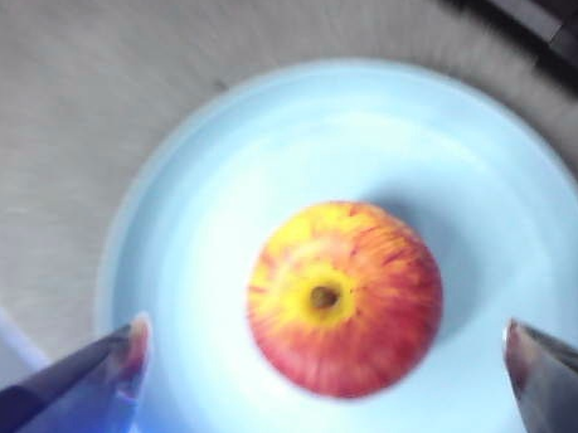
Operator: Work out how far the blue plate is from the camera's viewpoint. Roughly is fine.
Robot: The blue plate is at a depth of 24 centimeters.
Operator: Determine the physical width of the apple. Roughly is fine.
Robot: Edge to edge, the apple spans 6 centimeters.
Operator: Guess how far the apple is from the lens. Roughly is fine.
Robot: The depth at the apple is 17 centimeters.
